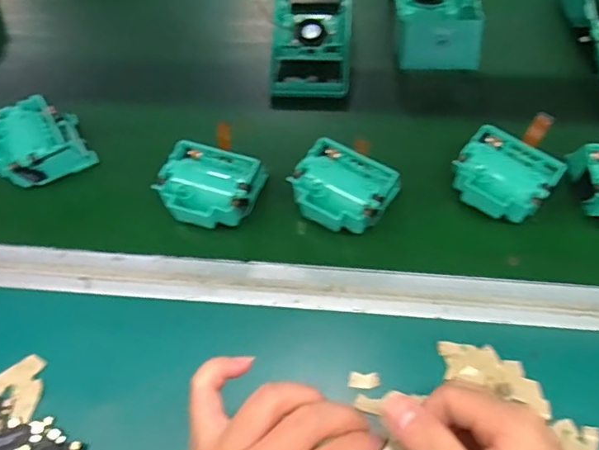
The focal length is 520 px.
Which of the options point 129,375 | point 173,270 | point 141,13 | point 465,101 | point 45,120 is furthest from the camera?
point 141,13

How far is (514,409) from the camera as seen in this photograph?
271 mm

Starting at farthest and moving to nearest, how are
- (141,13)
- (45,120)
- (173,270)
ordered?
(141,13) > (45,120) > (173,270)

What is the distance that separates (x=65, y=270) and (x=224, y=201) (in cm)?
14.4

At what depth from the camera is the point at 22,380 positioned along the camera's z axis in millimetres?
384

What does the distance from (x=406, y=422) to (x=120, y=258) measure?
28.0cm

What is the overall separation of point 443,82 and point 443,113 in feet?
0.136

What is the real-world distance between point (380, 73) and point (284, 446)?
15.88 inches

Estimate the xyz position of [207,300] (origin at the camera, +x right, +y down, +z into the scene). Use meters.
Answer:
(-0.072, 0.060, 0.412)

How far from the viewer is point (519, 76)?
1.795ft

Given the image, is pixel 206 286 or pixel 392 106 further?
pixel 392 106

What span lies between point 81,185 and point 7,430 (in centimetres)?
24.7

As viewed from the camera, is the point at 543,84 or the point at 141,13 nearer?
the point at 543,84

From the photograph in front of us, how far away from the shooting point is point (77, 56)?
671 millimetres

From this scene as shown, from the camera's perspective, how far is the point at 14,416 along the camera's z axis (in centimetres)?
37.0

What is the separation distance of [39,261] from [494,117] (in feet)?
1.441

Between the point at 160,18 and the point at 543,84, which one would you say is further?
the point at 160,18

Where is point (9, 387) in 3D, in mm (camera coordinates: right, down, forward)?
(-211, 118, 380)

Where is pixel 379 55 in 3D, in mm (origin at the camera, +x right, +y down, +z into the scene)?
(86, -181, 559)

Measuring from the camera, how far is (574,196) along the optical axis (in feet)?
1.486

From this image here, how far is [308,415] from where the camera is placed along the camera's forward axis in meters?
0.269

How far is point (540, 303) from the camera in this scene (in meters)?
0.406

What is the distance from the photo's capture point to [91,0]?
0.751 m
